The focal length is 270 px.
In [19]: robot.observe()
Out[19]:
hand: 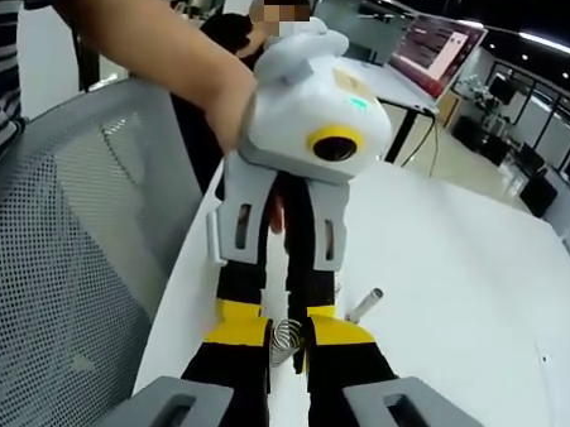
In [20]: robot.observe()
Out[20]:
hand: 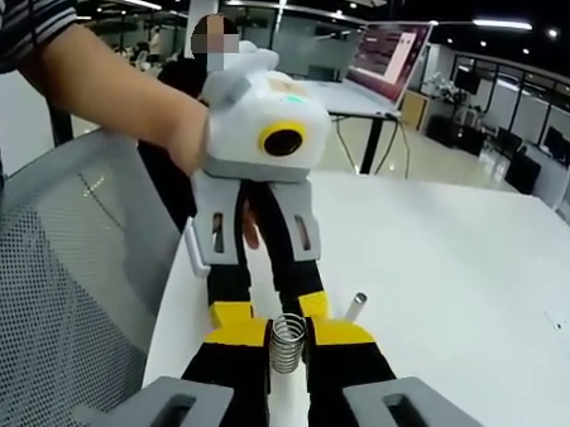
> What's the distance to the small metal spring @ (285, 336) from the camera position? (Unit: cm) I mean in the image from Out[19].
12.1 cm
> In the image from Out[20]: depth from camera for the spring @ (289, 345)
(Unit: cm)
11.6 cm
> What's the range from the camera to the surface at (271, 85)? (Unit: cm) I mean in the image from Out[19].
12.9 cm
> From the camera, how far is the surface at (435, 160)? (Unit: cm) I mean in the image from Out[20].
337.4 cm
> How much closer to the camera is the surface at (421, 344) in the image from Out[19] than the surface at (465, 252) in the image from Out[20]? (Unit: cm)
14.4 cm
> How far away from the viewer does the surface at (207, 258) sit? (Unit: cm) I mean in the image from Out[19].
28.1 cm
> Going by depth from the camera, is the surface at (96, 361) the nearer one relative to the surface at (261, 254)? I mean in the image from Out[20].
yes
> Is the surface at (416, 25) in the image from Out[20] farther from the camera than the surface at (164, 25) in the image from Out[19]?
yes
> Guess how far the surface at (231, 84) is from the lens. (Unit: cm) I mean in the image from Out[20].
14.1 cm
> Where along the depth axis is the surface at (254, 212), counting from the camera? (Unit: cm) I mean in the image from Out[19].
15.1 cm
